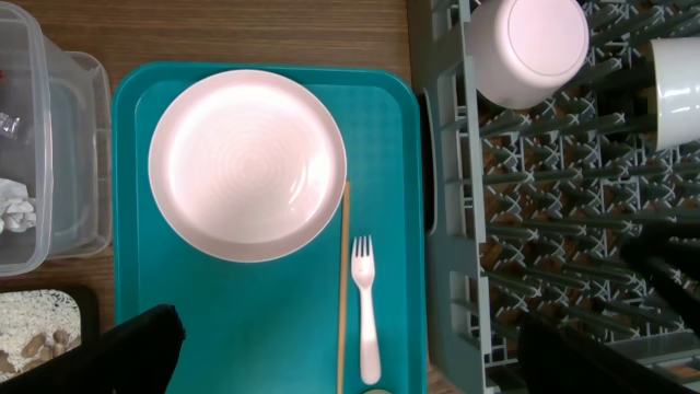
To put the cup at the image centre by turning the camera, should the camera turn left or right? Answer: Right
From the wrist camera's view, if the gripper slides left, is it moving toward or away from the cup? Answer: Away from
